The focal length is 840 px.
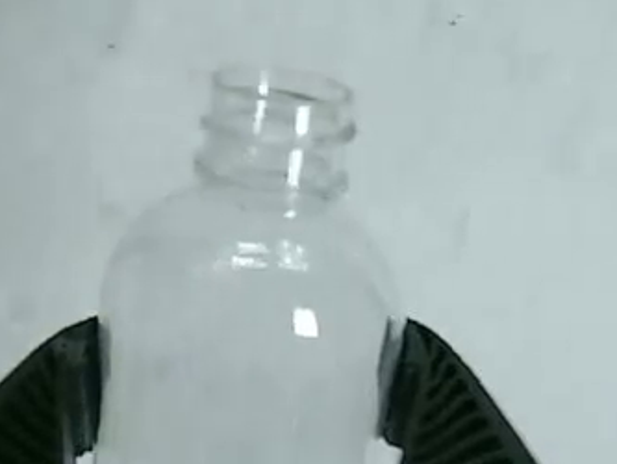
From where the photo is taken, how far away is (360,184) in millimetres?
244

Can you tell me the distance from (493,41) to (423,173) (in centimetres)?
4.0

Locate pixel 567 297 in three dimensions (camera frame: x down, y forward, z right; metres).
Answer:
(0.020, 0.269, 0.080)

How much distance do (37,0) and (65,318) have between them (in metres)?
0.088

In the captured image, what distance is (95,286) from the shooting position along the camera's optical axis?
237 mm

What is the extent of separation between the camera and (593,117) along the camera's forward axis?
25.3cm

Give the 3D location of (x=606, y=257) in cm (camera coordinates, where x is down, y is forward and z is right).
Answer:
(0.8, 26.7, 9.1)

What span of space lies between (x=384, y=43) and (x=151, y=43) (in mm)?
63

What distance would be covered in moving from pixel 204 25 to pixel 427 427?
14.2cm

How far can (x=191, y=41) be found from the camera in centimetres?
22.2

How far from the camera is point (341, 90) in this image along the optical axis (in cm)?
23.4

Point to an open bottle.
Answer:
(247,266)

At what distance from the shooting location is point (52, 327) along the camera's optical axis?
0.238m

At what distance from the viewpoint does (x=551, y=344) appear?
0.273 meters

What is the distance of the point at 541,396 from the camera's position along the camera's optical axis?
278mm
